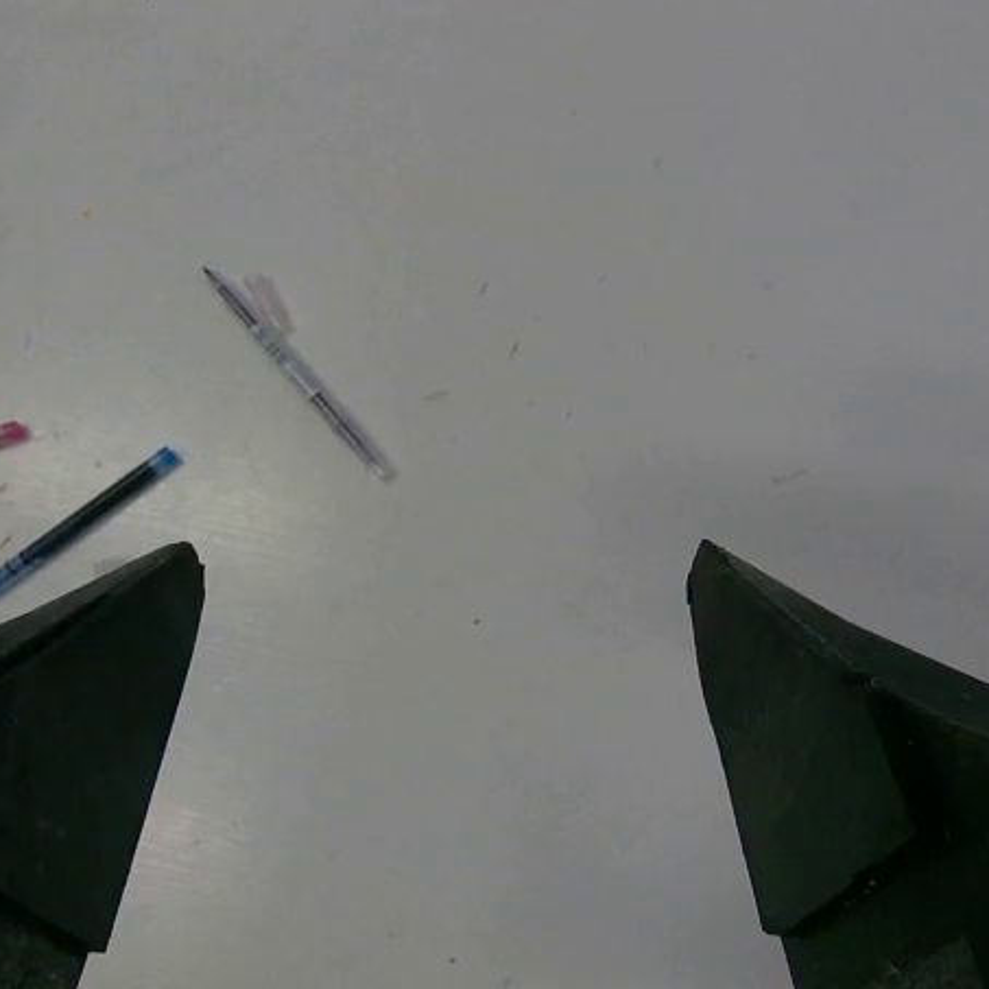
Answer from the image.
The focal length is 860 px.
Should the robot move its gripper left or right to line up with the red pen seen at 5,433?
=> left
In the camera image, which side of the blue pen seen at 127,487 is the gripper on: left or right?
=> right
